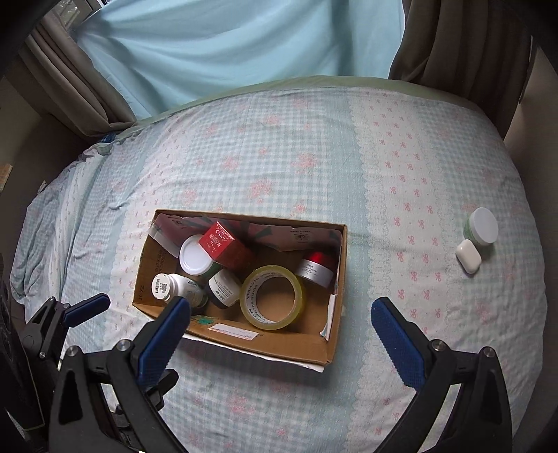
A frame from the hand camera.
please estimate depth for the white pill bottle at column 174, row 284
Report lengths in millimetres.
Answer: Approx. 271 mm.
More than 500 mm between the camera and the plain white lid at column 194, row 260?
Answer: No.
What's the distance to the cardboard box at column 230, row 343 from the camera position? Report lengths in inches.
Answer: Approx. 9.1 in.
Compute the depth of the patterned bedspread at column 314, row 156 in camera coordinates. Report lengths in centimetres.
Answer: Approx. 40.4 cm.
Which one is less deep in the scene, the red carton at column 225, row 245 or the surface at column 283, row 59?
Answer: The red carton at column 225, row 245.
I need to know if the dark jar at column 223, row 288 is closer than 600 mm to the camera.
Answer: Yes.
